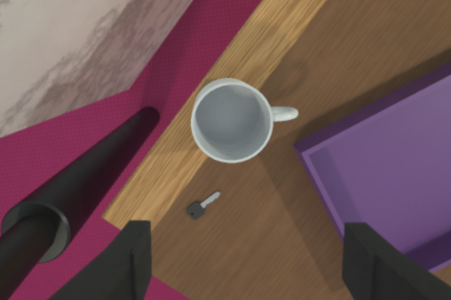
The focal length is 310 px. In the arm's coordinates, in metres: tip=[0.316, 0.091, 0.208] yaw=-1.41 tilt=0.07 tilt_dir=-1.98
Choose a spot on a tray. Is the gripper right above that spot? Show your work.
Tray: pixel (420, 161)
Spot straight below the gripper: (217, 117)
Gap right in the picture ≈ 0.283 m
Gap up in the picture ≈ -0.065 m
Picture right, in the arm's axes = (cos(yaw), sin(yaw)) = (cos(-1.41), sin(-1.41)) = (0.160, -0.987)
Picture up, in the arm's axes = (-sin(yaw), cos(yaw)) = (0.987, 0.160)
Move = gap right × picture right + gap up × picture up = 0.283 × (0.160, -0.987) + (-0.065) × (0.987, 0.160) = (-0.019, -0.290) m
Goal = tip + move = (0.316, 0.091) + (-0.019, -0.290) = (0.297, -0.199) m
Length of the move = √((-0.019)² + (-0.290)²) = 0.291 m
Lined up (within 0.02 m)? 0.291 ≥ 0.02, so no
